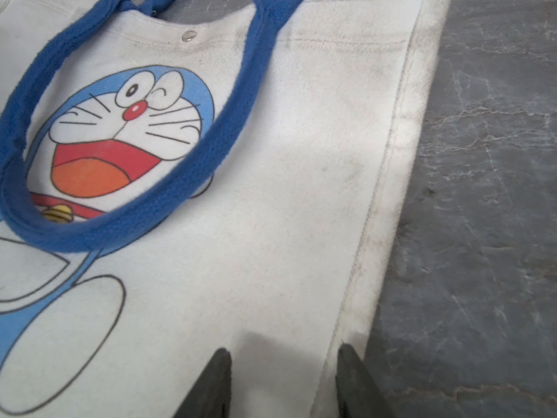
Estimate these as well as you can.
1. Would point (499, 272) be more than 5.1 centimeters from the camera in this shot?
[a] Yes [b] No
[a] Yes
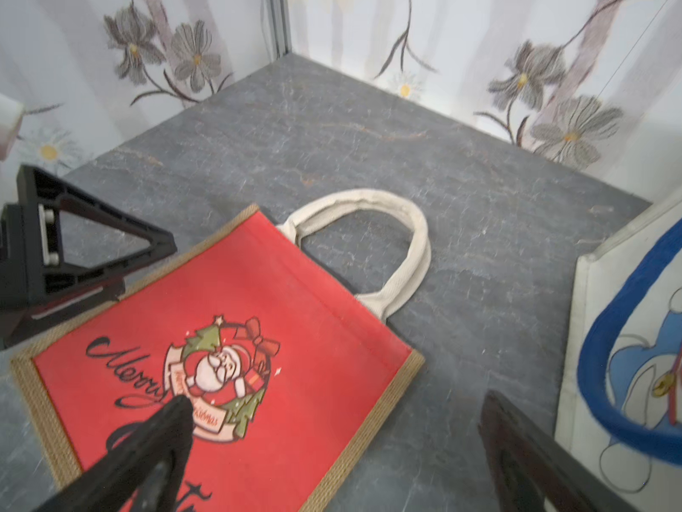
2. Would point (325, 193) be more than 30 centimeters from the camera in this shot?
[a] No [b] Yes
[b] Yes
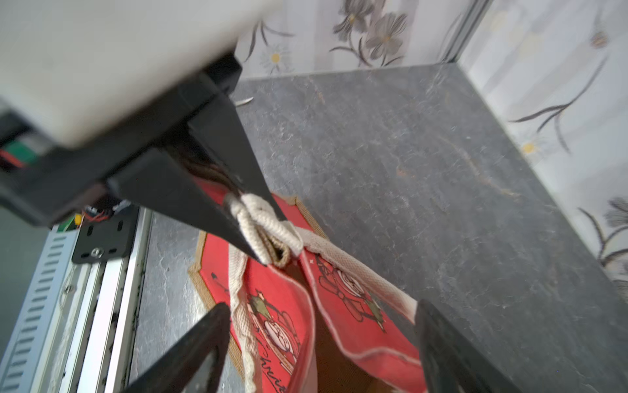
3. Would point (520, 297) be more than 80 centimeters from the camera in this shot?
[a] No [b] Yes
[a] No
